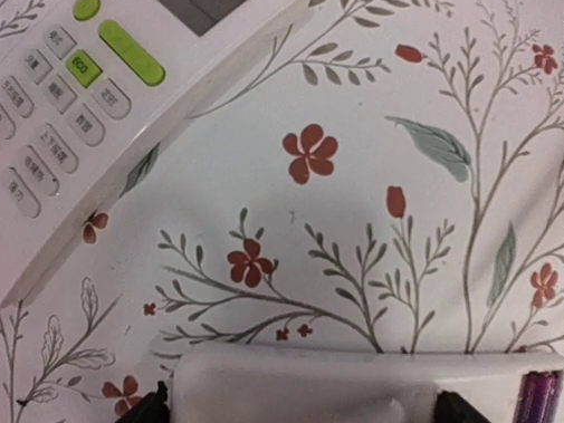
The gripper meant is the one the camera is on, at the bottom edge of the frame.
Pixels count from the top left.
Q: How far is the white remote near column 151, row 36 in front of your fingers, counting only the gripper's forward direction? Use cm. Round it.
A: 4
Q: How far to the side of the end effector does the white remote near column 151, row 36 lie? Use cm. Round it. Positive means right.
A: -4
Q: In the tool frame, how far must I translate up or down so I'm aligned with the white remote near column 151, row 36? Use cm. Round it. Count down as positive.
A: -9
